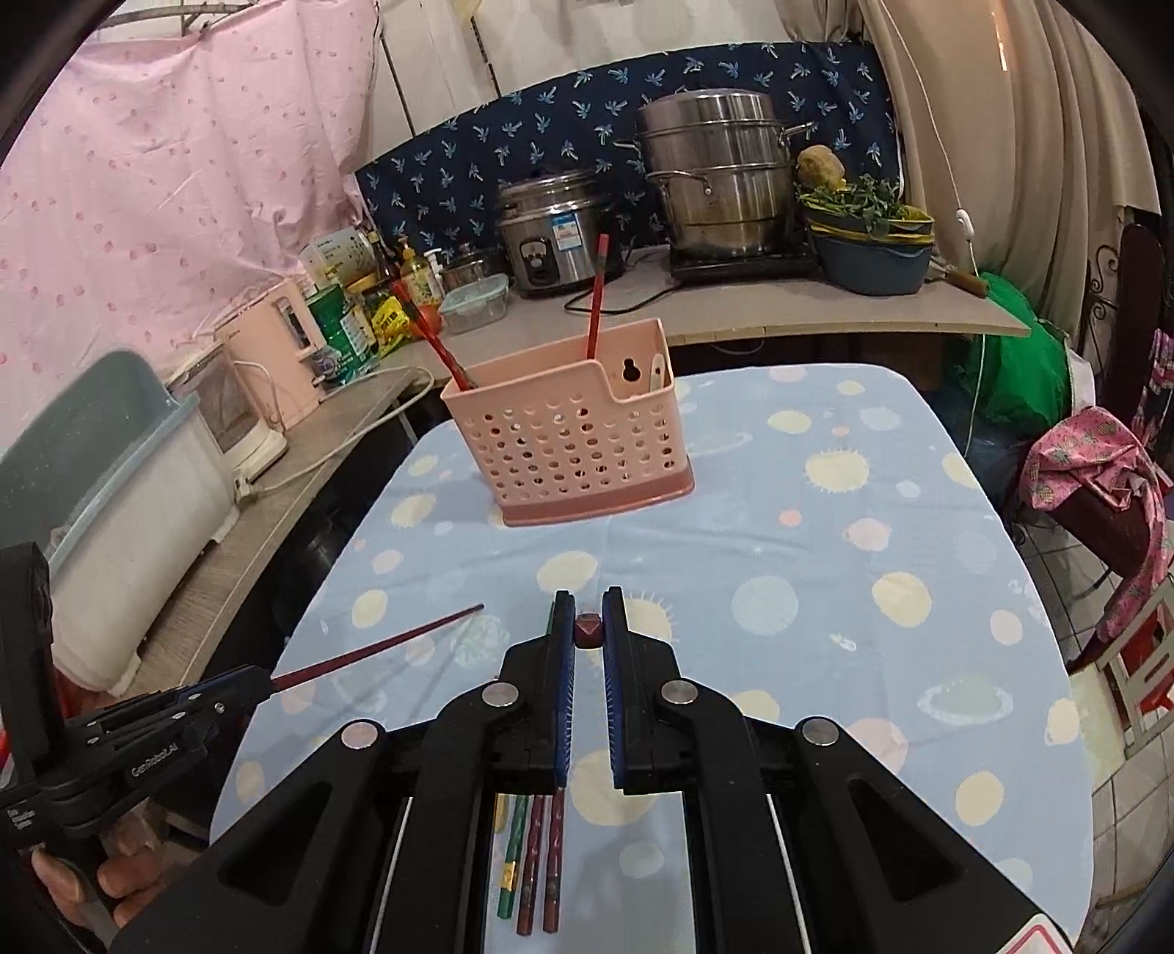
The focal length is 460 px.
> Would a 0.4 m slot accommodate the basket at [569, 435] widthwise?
yep
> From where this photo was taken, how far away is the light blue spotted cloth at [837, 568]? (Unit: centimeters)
29.5 cm
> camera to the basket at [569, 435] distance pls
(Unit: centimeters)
36.5 cm
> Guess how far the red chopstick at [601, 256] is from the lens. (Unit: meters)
0.343 m
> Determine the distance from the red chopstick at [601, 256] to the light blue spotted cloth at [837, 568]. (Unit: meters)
0.308 m
